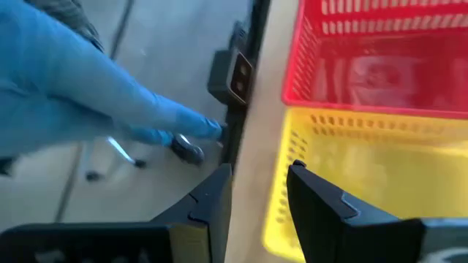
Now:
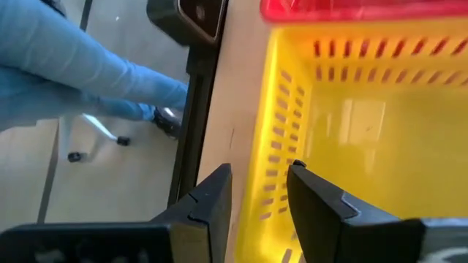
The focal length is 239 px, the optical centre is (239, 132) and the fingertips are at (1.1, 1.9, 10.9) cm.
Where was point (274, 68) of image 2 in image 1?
[288, 129]
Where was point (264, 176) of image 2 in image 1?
[279, 195]
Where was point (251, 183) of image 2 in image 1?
[270, 200]
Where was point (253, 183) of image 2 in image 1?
[271, 200]
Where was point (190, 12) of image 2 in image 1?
[234, 87]
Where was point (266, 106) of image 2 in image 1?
[282, 150]
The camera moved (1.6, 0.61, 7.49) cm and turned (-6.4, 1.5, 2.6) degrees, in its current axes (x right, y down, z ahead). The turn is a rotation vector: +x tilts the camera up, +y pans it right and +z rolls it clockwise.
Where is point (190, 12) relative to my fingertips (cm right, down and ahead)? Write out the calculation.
Same point in image 1: (234, 87)
Lens distortion: small
Corrected for the turn = (234, 87) rotated by (6.4, -1.5, -2.6) degrees = (225, 59)
Shift in y = 59 - 12 = 47 px
Pixels from centre = 59 - 132 = -73 px
Depth = (focal length · move down - pixels from centre · move ahead) / shift = (239 · 0.61 - (-73) · 7.49) / 47 = (145.79 - (-546.77)) / 47 = 692.56 / 47 = 14.7 cm
Right of the camera = (x - centre x) · depth / focal length = (190 - 239) · 14.7 / 239 = -3.0 cm
Down from the camera = (y - centre y) · depth / focal length = (12 - 132) · 14.7 / 239 = -7.4 cm
From the fingertips = (right, down, depth) - fingertips = (-3.0, -7.4, 14.7) - (1.1, 1.9, 10.9) = (-4.1, -9.3, 3.8) cm
Between the fingers? no
